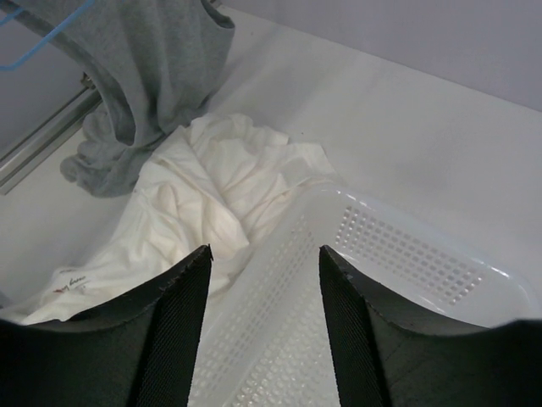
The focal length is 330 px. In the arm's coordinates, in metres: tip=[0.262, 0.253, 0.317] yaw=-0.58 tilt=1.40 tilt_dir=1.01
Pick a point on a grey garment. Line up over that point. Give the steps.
Grey garment: pixel (153, 55)
Where the gripper would land: (288, 345)
Gap right in the image ≈ -0.167 m
Gap up in the image ≈ 0.342 m
Image right, in the arm's axes = (cos(yaw), sin(yaw)) = (cos(-0.58), sin(-0.58)) = (0.836, -0.548)
Image up, in the arm's axes = (-sin(yaw), cos(yaw)) = (0.548, 0.836)
Move = gap right · image right + gap up · image up = -0.167 · (0.836, -0.548) + 0.342 · (0.548, 0.836) = (0.048, 0.377) m
Goal = tip + move = (0.262, 0.253) + (0.048, 0.377) = (0.310, 0.630) m
Distance to move = √(0.048² + 0.377²) = 0.380 m
Lined up to begin with (within 0.02 m)? 0.380 ≥ 0.02, so no
